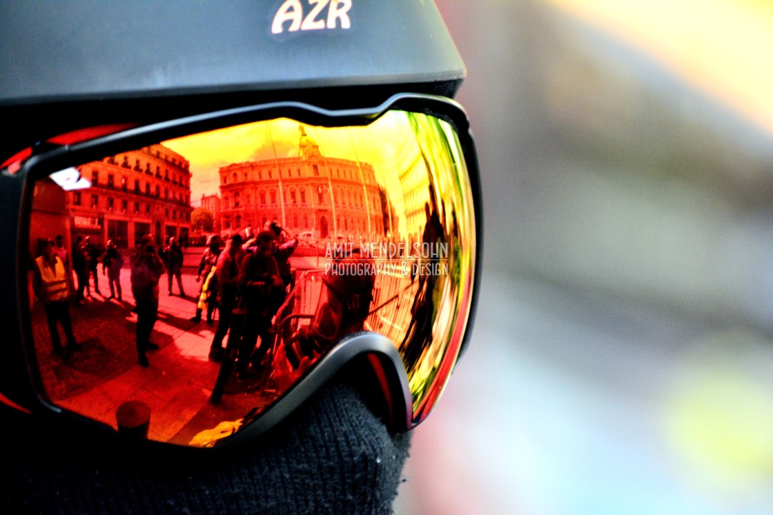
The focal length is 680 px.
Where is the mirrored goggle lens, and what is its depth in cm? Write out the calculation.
Pixel: (257, 283)
Edge pixels: (34, 320), (473, 212)
Size in the image = √((473 - 34)² + (320 - 212)²) = 452 px
Real size ≈ 15.0 cm
Depth = focal length × real size / size in the image = 680 × 15.0 / 452 = 22.6 cm
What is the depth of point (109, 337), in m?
0.219
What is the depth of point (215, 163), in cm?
21.9
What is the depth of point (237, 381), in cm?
23.2
